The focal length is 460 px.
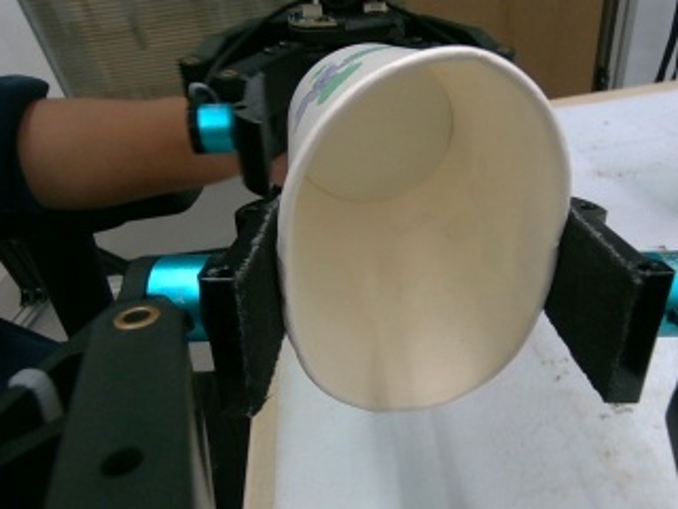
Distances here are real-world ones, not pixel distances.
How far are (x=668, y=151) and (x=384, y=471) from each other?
0.399 m

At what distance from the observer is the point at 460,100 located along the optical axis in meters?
0.121

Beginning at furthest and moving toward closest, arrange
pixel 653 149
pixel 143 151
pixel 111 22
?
pixel 111 22
pixel 653 149
pixel 143 151

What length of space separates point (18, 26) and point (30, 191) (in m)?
1.496

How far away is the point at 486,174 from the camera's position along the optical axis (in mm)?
121

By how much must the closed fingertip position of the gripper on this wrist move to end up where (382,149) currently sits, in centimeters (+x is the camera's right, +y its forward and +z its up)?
(-0.4, 3.5, 4.0)

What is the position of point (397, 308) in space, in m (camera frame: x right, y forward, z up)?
(0.016, 0.124, -0.015)

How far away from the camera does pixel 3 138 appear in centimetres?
35.1

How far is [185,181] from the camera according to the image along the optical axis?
364 millimetres

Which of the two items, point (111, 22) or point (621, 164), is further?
point (111, 22)

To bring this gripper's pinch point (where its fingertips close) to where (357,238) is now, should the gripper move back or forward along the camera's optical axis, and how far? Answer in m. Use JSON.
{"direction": "forward", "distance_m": 0.036}

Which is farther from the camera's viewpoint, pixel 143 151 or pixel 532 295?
pixel 143 151

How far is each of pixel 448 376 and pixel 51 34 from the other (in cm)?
181.6

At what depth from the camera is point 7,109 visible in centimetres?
34.8

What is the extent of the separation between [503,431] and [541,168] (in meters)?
0.154

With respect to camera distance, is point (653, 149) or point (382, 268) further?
point (653, 149)

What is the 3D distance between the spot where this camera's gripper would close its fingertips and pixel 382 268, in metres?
0.028

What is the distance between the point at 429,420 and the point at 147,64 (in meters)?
1.637

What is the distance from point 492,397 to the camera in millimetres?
223

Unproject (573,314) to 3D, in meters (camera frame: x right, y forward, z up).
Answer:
(0.048, 0.089, -0.012)

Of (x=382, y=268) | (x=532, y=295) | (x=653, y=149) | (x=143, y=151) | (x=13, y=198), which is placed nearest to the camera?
(x=532, y=295)

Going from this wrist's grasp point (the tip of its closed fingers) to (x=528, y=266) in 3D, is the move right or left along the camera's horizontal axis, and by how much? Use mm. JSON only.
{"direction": "right", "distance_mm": 25}

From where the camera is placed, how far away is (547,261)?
0.318 ft

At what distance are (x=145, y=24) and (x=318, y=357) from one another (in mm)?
1672

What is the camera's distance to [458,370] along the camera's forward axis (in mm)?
103

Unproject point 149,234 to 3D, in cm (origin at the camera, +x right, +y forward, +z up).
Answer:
(-75.6, 192.1, 8.1)

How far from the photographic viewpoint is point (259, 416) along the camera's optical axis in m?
0.241
